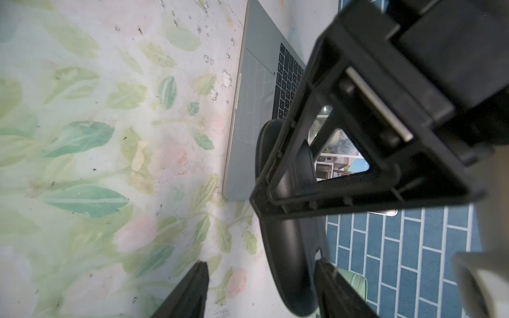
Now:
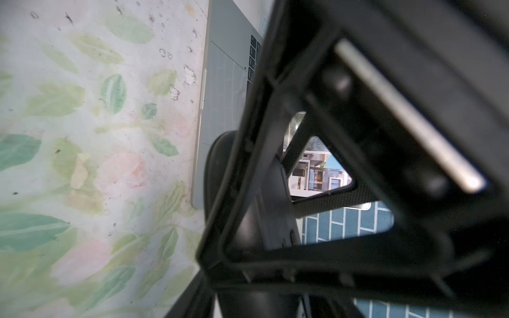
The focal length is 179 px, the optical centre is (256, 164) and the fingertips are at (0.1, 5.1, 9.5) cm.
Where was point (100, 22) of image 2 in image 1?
[161, 33]
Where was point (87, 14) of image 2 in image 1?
[153, 27]
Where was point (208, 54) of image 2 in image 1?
[243, 60]
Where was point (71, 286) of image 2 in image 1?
[126, 254]
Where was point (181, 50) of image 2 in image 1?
[221, 56]
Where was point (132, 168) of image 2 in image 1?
[177, 157]
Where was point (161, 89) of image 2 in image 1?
[203, 90]
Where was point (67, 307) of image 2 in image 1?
[122, 272]
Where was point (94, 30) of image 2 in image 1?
[157, 39]
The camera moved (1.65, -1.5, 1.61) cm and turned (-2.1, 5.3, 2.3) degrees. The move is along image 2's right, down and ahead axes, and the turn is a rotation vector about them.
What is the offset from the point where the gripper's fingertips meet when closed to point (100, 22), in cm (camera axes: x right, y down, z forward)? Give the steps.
Same point in image 1: (161, 33)
Lens distortion: small
Corrected for the turn = (161, 33) rotated by (2.1, -5.3, -2.3) degrees = (129, 19)
Parallax in x = 129 - 100 = 29 px
Pixels from centre = 129 - 256 = -127 px
Depth = (focal length * move right - pixels from centre * move ahead) / parallax = (179 * 1.65 - (-127) * 1.61) / 29 = (295.35 - (-204.47)) / 29 = 499.82 / 29 = 17.2 cm
Right of the camera: about -15.1 cm
Down from the camera: about -12.8 cm
Offset = (right, down, depth) - fingertips = (-15.1, -12.8, 17.2) - (0.1, 5.1, 9.5) = (-15.2, -17.9, 7.7) cm
Would the fingertips close on that exact spot? no
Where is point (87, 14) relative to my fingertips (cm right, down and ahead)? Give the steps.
Same point in image 1: (153, 27)
Lens distortion: small
Corrected for the turn = (153, 27) rotated by (2.1, -5.3, -2.3) degrees = (120, 12)
Parallax in x = 120 - 87 = 33 px
Pixels from centre = 120 - 256 = -136 px
Depth = (focal length * move right - pixels from centre * move ahead) / parallax = (179 * 1.65 - (-136) * 1.61) / 33 = (295.35 - (-218.96)) / 33 = 514.31 / 33 = 15.6 cm
Right of the camera: about -14.8 cm
Down from the camera: about -12.2 cm
Offset = (right, down, depth) - fingertips = (-14.8, -12.2, 15.6) - (0.1, 5.1, 9.5) = (-14.9, -17.3, 6.1) cm
Would the fingertips close on that exact spot? no
